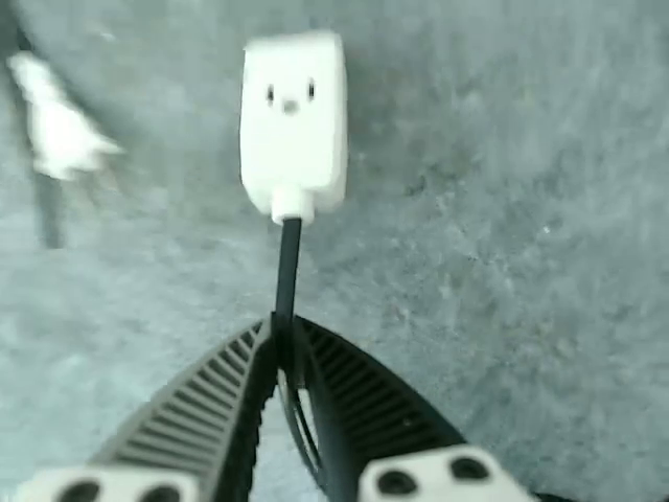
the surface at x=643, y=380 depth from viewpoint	6.7 inches
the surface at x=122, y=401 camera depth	7.5 inches
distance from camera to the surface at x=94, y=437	7.7 inches
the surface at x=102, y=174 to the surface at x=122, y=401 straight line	3.6 inches
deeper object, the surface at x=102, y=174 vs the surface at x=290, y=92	the surface at x=102, y=174
